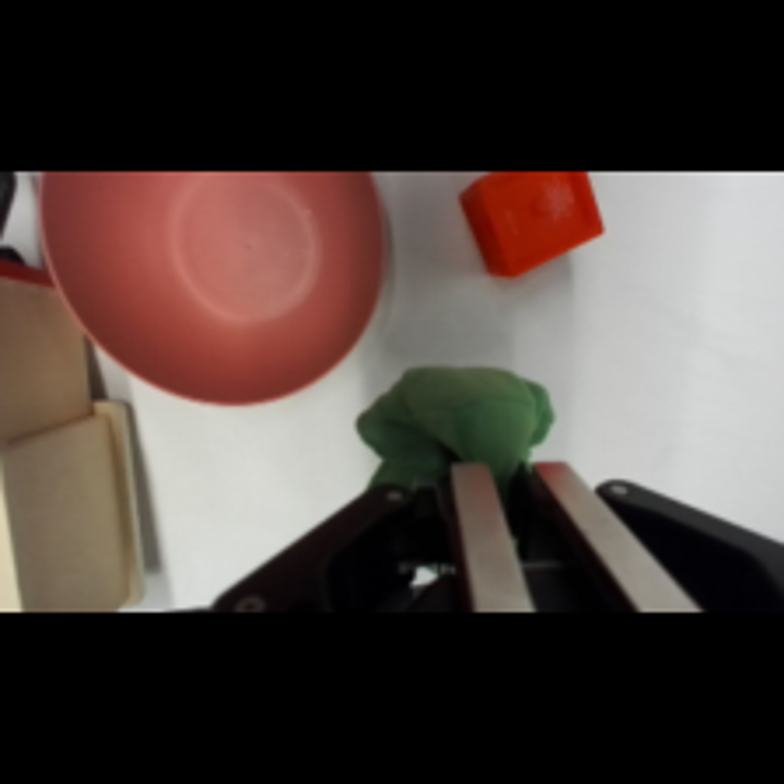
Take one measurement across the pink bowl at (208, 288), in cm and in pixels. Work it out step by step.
Real size ~ 16.7 cm
Opposite edges: (61, 288), (379, 288)
Apparent size = 379 - 61 = 318 px
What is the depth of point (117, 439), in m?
0.291
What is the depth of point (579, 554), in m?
0.085
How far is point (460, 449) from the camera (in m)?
0.129
